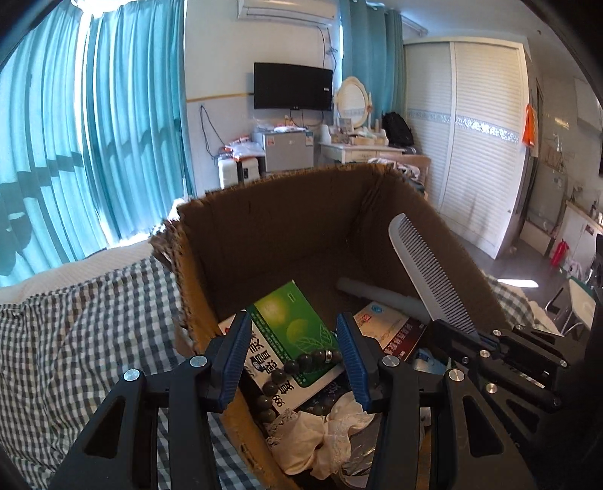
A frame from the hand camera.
What is the depth value of the surface at (x=267, y=162) in meters?
Answer: approximately 1.58 meters
which one closer to camera, the green packet or the surface at (x=230, y=66)?
Answer: the green packet
